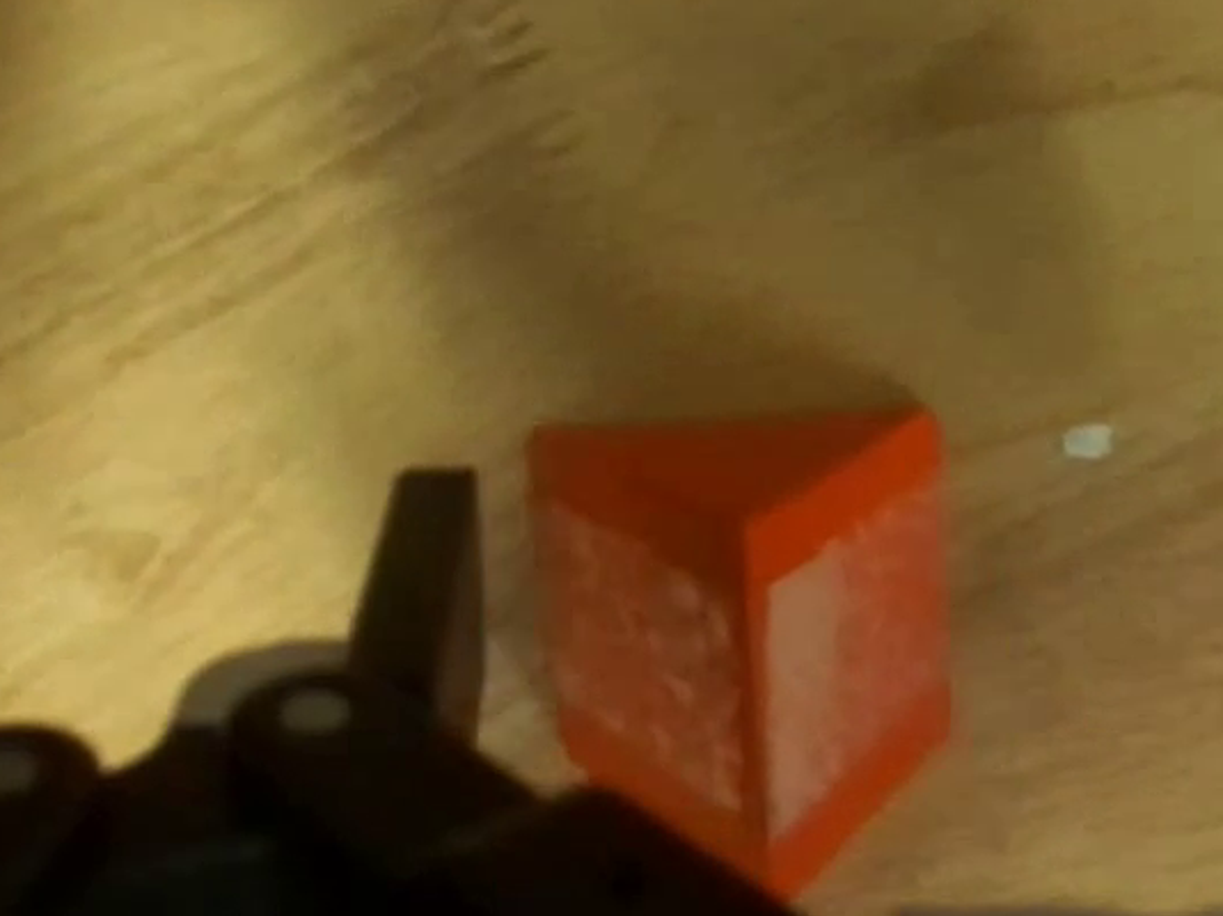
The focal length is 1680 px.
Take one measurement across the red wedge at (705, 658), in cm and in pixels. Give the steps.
True size ≈ 4.7 cm
Edge pixels: (545, 668), (949, 643)
Size in the image = √((949 - 545)² + (668 - 643)²) = 405 px
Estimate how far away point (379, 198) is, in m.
0.192
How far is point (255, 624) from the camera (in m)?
0.205
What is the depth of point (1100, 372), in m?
0.194
